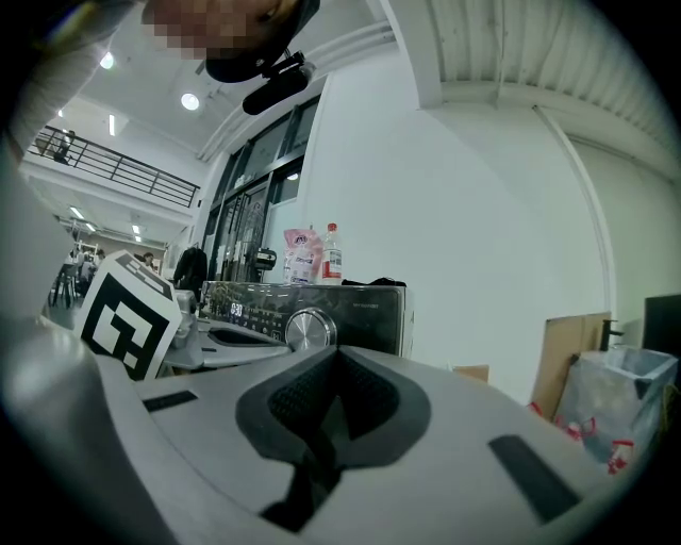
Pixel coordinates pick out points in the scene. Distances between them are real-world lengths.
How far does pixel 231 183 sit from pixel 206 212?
98.3 cm

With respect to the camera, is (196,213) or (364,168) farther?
(196,213)

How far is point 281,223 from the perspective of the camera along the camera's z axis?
1859 mm

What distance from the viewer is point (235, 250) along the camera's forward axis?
2.234m

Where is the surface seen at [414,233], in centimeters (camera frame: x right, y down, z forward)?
(42.0, -20.6, 85.9)

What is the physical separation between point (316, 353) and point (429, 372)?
6.7 centimetres

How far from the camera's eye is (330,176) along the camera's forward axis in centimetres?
120.0

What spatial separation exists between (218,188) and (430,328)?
4852mm

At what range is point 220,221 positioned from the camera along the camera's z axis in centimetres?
266.7

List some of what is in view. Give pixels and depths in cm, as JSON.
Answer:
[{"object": "dial", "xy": [306, 331], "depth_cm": 17.7}]

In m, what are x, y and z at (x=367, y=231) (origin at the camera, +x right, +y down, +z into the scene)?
(0.170, -0.242, 0.994)

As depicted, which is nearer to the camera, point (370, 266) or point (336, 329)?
point (336, 329)

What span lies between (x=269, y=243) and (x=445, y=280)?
187.2 centimetres

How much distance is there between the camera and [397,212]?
0.916m

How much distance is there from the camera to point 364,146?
108.9cm

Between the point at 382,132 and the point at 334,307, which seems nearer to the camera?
the point at 334,307

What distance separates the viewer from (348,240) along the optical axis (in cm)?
105.0

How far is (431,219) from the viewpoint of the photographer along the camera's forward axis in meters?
0.819
